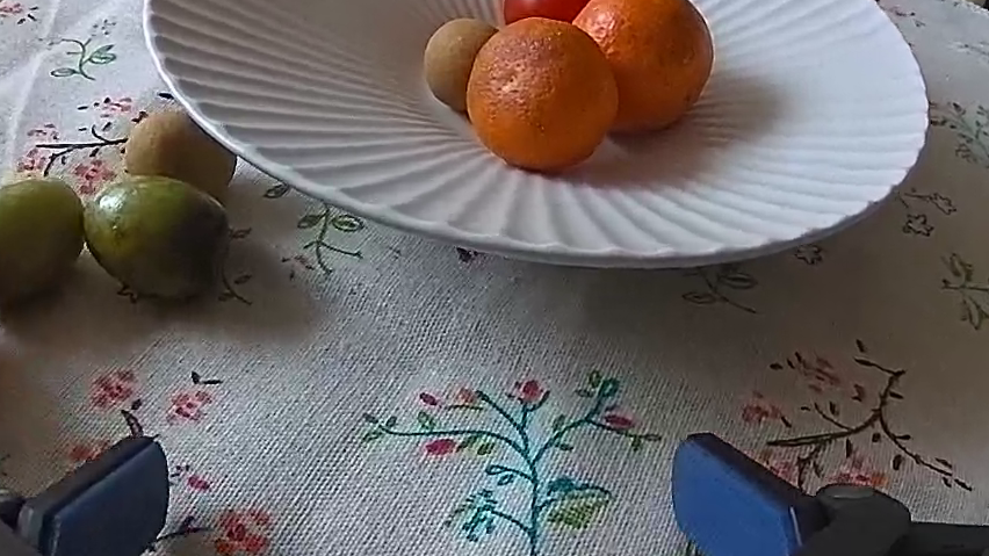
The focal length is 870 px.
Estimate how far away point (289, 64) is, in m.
0.22
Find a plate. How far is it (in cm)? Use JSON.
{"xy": [294, 13], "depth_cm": 23.9}
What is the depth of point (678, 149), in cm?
21.8
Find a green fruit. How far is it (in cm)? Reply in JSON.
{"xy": [16, 244], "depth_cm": 17.8}
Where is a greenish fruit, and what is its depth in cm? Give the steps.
Position in the image: (165, 144)
Edge pixels: (130, 133), (236, 163)
Size in pixels = sqrt((236 - 130)^2 + (163 - 133)^2) = 110 px
Physical size: about 2.7 cm
Distance from the camera = focal length * physical size / size in pixels = 870 * 2.7 / 110 = 21.4 cm
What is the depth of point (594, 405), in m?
0.17
